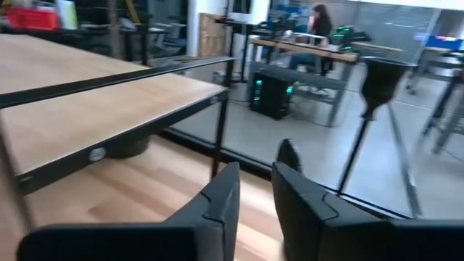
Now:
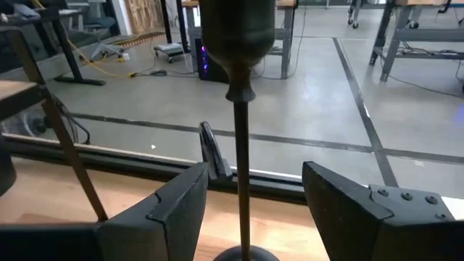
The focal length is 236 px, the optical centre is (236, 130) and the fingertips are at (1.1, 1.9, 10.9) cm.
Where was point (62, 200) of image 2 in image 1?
[169, 160]
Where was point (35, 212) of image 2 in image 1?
[162, 167]
